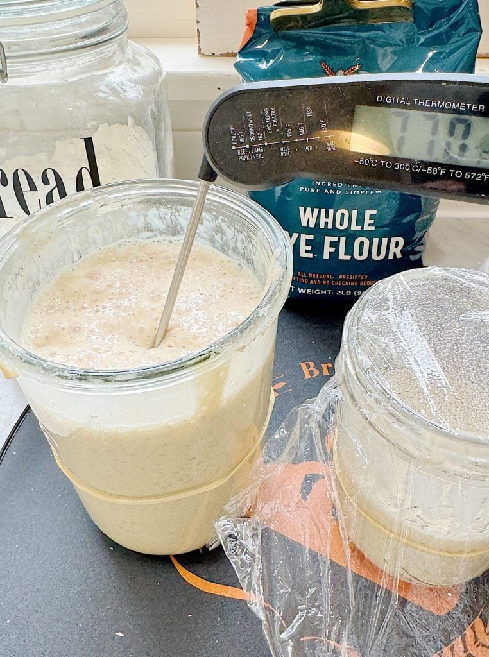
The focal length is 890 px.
Query: How wide does the metal thermometer probe at column 186, row 249 measure? (Unit: cm) Answer in JSON.
Result: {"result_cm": 0.3}
Query: What's the depth to the metal thermometer probe at column 186, row 249? (Unit: cm) Answer in JSON.
Result: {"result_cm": 34.2}
